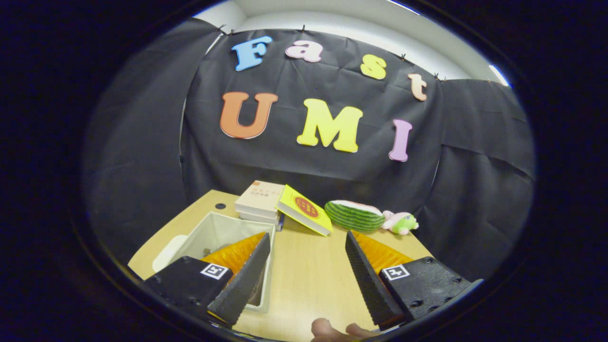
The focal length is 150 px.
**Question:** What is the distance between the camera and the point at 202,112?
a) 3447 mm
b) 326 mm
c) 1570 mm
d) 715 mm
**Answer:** d

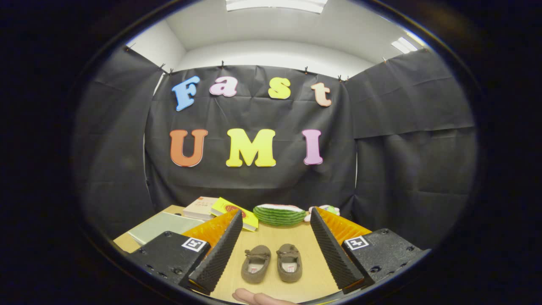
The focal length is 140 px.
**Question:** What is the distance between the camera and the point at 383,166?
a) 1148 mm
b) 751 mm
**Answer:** b

